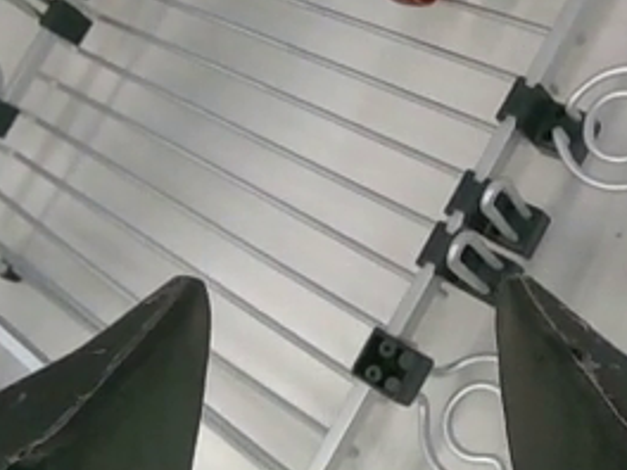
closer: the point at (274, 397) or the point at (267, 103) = point at (274, 397)
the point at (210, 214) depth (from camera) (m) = 0.51
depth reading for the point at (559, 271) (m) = 0.39
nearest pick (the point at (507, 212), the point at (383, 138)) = point at (507, 212)
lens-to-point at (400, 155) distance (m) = 0.45
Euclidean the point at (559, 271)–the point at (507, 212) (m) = 0.06
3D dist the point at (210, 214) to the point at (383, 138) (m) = 0.12
